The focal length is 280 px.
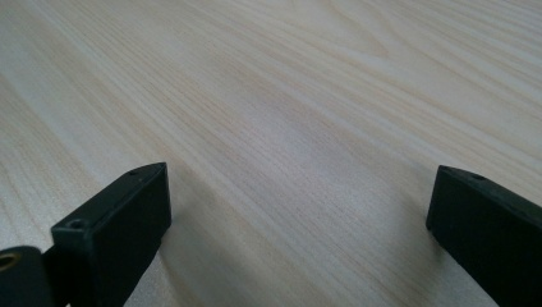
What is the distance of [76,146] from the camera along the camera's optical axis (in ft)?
0.375

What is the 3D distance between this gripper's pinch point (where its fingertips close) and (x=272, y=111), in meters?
0.027

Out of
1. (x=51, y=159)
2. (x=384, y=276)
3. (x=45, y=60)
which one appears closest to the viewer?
(x=384, y=276)

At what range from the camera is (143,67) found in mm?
134

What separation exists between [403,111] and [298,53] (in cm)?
5.7

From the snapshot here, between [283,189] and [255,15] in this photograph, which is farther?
[255,15]

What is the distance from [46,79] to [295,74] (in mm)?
118

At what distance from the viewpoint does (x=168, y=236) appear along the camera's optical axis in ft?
0.321

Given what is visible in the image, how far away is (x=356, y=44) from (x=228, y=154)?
86mm

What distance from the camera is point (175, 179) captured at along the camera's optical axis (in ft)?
0.353

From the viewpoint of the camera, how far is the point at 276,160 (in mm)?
111

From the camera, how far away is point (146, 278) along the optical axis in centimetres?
9.2

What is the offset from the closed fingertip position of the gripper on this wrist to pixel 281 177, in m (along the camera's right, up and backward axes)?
(-0.004, -0.003, 0.005)

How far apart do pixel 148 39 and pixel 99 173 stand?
7.5 centimetres

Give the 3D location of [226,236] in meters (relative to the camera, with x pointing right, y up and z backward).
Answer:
(-0.015, -0.029, -0.098)

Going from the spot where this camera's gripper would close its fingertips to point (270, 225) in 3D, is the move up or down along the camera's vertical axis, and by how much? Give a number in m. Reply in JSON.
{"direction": "down", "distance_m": 0.019}

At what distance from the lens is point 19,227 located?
0.099 m

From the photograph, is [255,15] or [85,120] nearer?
[85,120]

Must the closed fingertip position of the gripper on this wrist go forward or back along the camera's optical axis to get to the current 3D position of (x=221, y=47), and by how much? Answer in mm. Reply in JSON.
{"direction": "forward", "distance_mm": 27}

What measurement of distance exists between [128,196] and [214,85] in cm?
7.8

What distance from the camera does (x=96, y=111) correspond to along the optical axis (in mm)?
122

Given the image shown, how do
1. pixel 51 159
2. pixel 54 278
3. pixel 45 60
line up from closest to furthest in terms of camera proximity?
1. pixel 54 278
2. pixel 51 159
3. pixel 45 60

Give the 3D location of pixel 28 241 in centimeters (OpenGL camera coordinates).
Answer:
(-8.4, -3.1, -9.6)

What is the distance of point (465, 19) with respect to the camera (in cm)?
14.8

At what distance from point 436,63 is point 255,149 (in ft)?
0.324

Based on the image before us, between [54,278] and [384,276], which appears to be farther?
[384,276]

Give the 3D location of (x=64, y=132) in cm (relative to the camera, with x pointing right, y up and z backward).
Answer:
(-8.8, 0.9, -11.7)
